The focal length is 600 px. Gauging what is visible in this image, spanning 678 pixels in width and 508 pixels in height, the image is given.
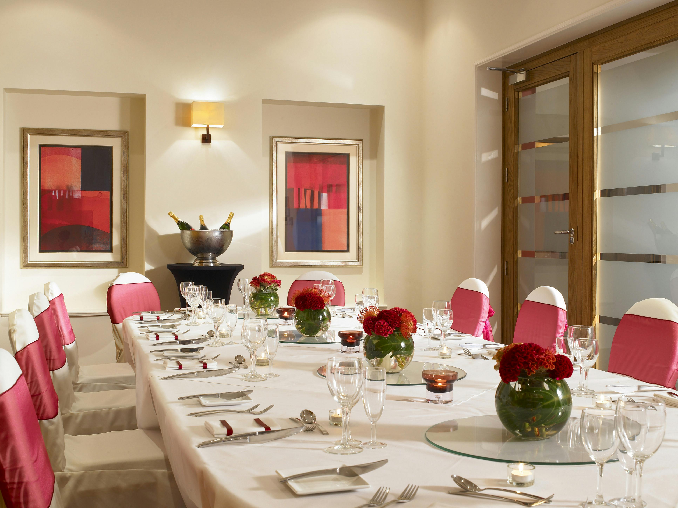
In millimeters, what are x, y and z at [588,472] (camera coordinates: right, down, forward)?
(463, 405, 1120)

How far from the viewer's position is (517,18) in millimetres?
4458

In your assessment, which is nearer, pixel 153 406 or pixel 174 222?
pixel 153 406

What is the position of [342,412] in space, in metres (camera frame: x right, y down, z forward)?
(0.01, 0.35, 1.33)

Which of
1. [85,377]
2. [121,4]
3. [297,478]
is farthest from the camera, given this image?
[121,4]

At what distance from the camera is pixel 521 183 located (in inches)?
194

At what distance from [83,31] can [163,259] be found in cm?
205

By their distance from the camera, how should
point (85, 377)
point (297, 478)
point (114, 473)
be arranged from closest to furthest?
point (297, 478) → point (114, 473) → point (85, 377)

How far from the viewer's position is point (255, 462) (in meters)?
1.18

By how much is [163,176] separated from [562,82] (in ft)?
11.0

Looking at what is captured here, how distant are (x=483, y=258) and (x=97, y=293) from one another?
3424 millimetres

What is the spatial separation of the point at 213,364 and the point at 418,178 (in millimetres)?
4162

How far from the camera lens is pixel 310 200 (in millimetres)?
5939

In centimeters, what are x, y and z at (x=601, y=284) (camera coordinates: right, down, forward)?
(176, 20, 405)

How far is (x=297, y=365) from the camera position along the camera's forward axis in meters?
2.08

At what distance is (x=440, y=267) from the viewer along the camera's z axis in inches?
221

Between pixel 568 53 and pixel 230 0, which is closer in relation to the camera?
pixel 568 53

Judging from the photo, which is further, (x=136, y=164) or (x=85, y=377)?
(x=136, y=164)

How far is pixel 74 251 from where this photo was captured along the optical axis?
214 inches

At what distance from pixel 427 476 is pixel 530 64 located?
4.29 m

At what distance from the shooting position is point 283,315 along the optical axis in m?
3.24

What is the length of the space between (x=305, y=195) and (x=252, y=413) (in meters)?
4.52

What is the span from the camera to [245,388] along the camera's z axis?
1.76 metres
